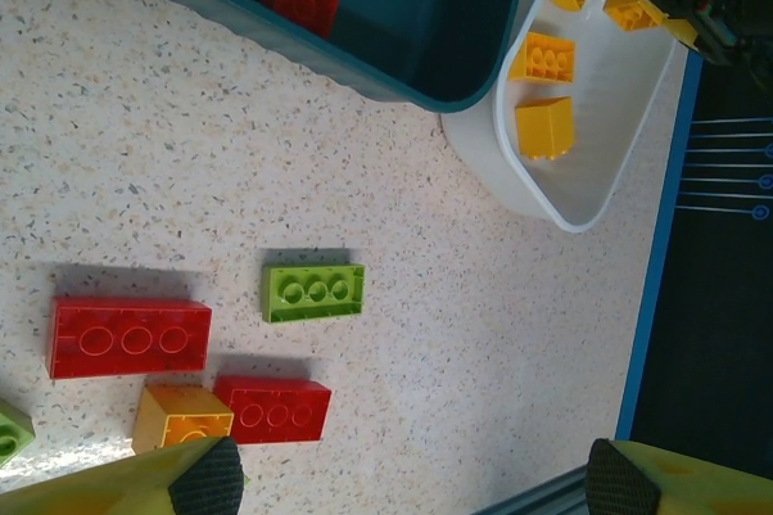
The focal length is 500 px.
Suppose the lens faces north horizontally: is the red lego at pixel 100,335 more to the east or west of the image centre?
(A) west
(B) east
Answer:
A
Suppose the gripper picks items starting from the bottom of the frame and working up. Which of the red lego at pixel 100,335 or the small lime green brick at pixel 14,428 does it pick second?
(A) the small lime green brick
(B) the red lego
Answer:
B
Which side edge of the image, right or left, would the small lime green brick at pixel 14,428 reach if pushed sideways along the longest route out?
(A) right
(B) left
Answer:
A
